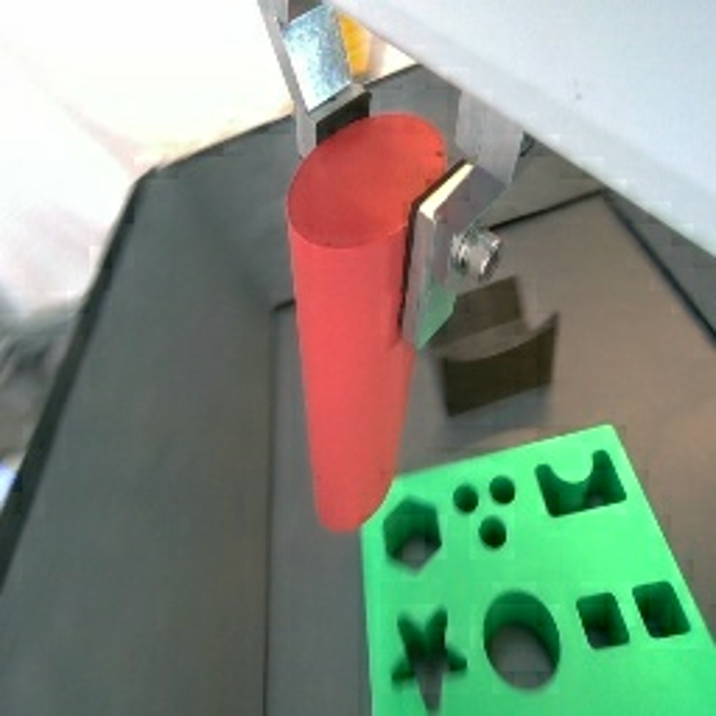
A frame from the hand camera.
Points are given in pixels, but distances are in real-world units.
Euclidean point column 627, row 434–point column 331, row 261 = 424 millimetres
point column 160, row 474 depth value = 416 millimetres
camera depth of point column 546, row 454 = 380 millimetres
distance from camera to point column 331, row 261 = 111 millimetres
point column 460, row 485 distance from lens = 386 millimetres
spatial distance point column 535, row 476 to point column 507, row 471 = 23 millimetres
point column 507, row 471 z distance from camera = 382 millimetres
